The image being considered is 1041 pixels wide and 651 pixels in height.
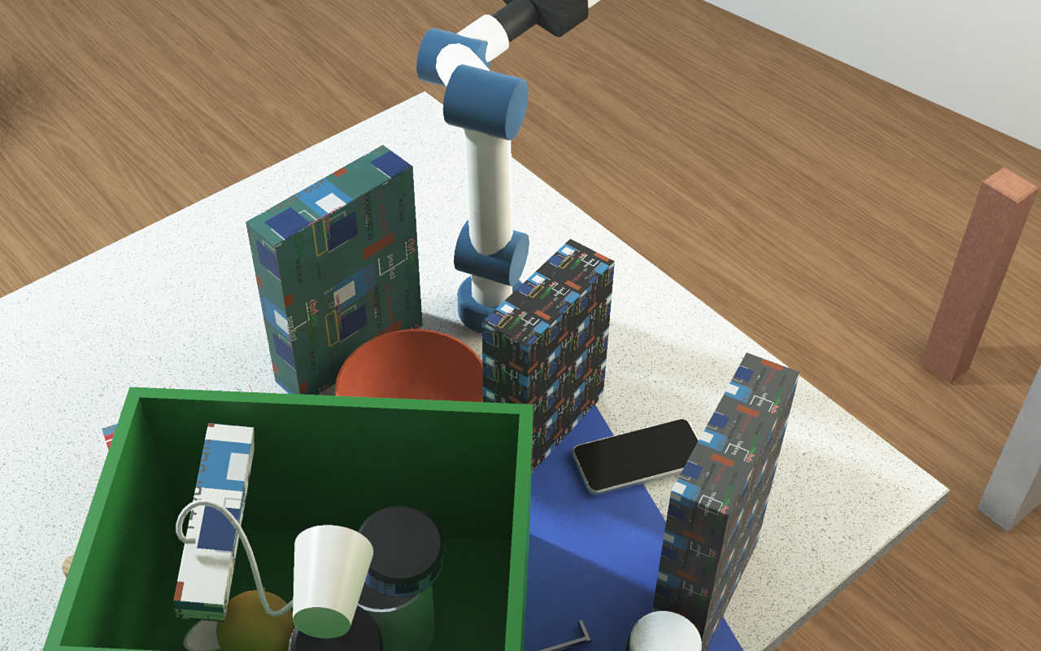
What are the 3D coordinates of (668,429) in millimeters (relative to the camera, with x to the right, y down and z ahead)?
(174, 122, 1557)

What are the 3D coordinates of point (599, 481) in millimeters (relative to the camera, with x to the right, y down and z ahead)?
(90, 176, 1504)

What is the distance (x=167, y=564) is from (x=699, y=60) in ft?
8.136

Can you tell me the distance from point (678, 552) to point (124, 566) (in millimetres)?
532

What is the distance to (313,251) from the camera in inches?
56.93

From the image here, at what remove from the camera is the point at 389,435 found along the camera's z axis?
1.330 meters

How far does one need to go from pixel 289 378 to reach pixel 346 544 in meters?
0.412

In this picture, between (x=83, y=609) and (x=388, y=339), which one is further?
(x=388, y=339)

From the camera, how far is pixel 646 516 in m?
1.481

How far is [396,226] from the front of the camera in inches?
60.16

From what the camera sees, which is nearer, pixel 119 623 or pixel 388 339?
pixel 119 623

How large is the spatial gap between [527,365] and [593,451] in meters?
0.208

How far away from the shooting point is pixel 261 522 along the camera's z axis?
145.2cm

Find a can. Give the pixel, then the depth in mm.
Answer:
(402, 551), 1267 mm

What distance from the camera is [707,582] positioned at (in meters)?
1.222

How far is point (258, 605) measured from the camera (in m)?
1.222

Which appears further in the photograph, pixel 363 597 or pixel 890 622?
pixel 890 622

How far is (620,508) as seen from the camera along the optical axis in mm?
1489
